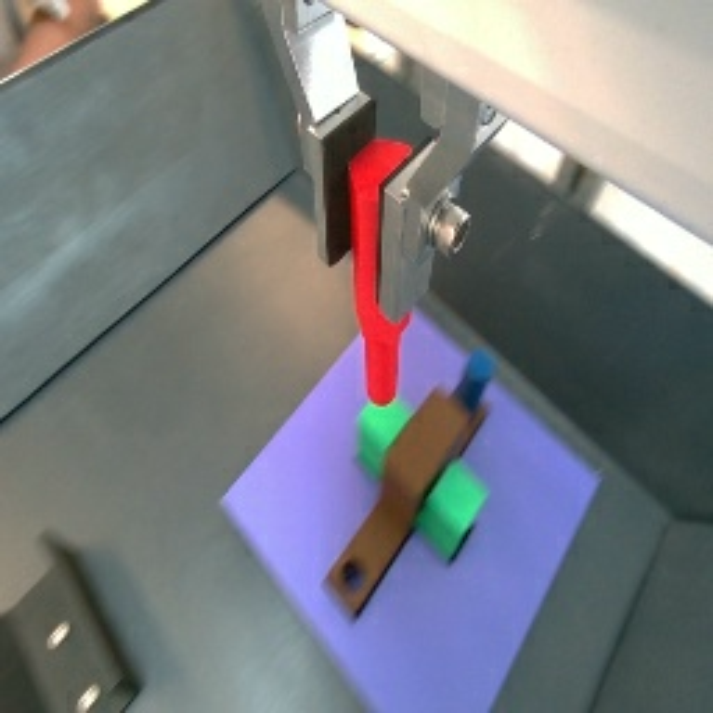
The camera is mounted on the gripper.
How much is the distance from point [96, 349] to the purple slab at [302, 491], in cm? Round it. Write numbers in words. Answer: twenty-nine centimetres
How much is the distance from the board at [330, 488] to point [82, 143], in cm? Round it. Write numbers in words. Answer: forty centimetres
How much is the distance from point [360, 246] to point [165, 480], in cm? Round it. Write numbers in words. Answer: thirty-five centimetres
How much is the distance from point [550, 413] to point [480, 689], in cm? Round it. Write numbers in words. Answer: twenty-three centimetres
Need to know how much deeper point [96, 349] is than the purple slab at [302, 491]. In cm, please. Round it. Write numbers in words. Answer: twelve centimetres
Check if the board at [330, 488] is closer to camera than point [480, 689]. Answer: no
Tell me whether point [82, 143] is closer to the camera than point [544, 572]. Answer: no
